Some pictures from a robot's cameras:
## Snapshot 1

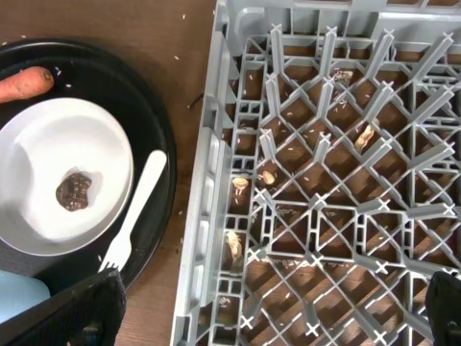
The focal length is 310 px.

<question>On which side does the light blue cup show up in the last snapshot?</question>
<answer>left</answer>
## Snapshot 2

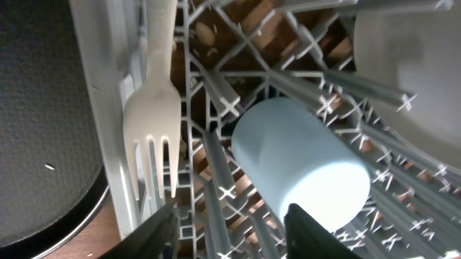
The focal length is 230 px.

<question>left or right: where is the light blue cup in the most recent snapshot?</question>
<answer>right</answer>
